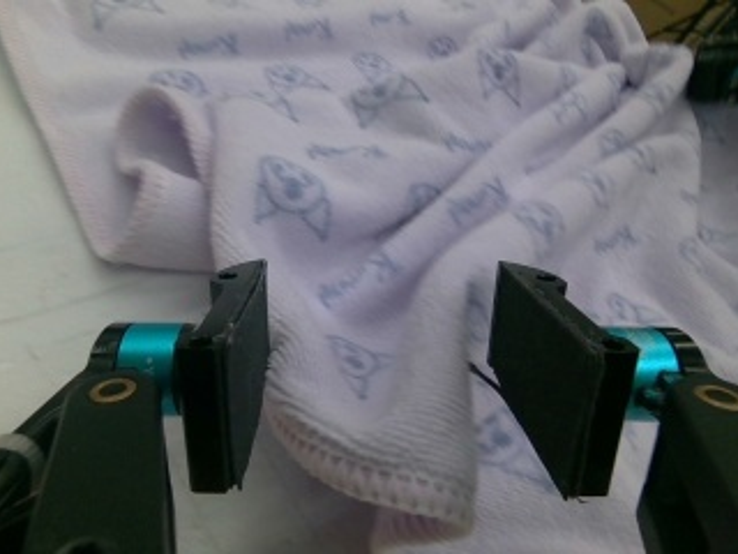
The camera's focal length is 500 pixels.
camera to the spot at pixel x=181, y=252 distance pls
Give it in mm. About 127 mm.
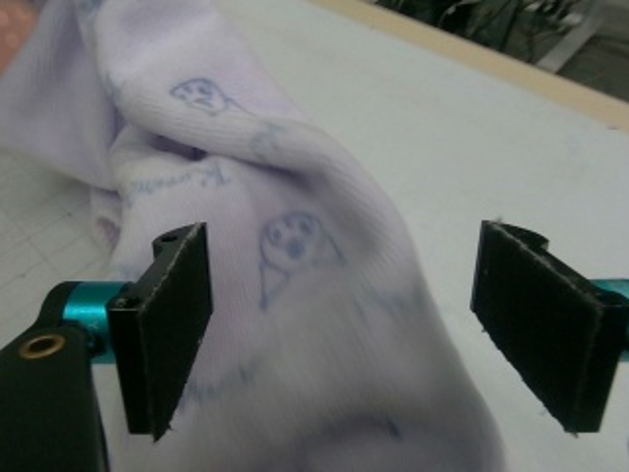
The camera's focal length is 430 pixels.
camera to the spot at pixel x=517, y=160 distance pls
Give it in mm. About 268 mm.
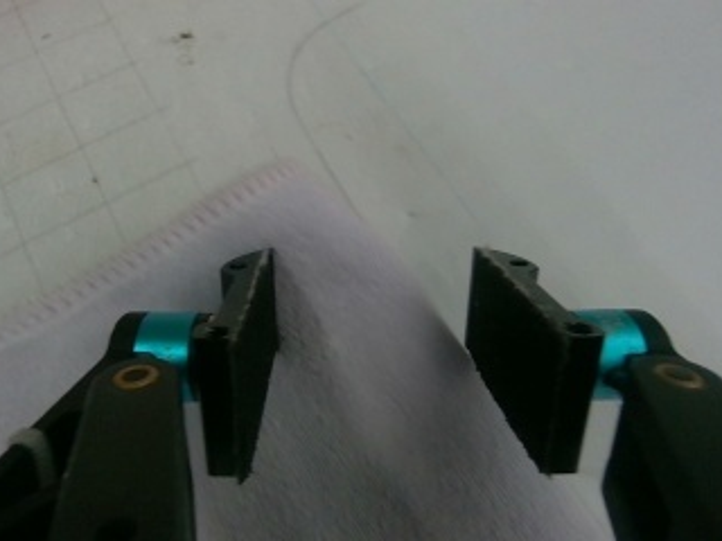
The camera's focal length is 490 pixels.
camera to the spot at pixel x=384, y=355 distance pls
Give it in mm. About 117 mm.
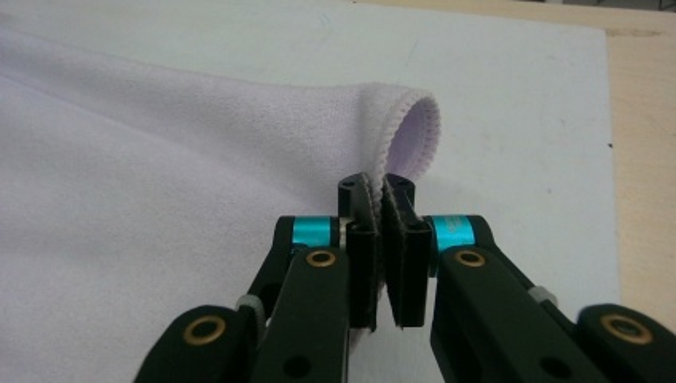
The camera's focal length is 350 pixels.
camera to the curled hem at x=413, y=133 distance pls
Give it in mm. About 159 mm.
